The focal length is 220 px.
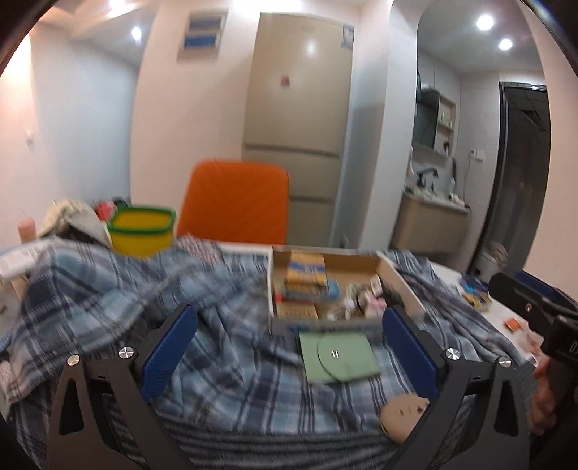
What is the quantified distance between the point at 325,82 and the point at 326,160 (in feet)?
1.383

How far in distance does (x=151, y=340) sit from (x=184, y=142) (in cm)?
162.7

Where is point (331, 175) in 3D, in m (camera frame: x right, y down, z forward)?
(0.223, -0.339, 1.103)

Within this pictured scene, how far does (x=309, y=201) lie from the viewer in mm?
1143

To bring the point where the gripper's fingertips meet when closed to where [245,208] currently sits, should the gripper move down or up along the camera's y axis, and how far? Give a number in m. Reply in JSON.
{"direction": "up", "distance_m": 0.141}

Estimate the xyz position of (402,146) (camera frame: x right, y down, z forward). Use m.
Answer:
(0.707, -0.584, 1.156)

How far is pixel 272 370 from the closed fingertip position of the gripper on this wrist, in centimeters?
14.4

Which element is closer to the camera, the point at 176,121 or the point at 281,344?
the point at 281,344

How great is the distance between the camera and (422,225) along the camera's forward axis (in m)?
1.383

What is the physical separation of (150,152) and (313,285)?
1.641m

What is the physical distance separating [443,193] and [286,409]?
2.340 metres

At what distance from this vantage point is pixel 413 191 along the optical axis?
1.287 m

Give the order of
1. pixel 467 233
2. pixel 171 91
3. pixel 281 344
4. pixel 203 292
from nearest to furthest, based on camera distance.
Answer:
pixel 281 344 → pixel 203 292 → pixel 171 91 → pixel 467 233

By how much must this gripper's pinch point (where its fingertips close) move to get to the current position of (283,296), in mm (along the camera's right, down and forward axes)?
(-7, 45, 185)

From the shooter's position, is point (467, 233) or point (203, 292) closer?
point (203, 292)

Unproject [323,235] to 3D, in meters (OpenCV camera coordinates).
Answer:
(0.200, -0.033, 1.237)

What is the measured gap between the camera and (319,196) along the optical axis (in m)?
1.138

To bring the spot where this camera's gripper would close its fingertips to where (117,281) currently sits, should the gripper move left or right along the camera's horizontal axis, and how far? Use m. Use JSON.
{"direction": "left", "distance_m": 0.152}

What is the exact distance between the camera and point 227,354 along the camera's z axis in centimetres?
22.0

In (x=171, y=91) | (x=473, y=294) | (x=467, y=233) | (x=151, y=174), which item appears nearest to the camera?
(x=473, y=294)

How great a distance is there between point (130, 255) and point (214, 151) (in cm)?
129.2

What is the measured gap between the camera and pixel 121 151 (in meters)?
2.319

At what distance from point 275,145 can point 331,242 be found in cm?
105.9

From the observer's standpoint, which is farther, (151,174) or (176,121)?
(151,174)

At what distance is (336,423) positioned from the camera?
162 mm

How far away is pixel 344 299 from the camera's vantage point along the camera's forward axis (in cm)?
33.9

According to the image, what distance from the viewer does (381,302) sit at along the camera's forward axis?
316 mm
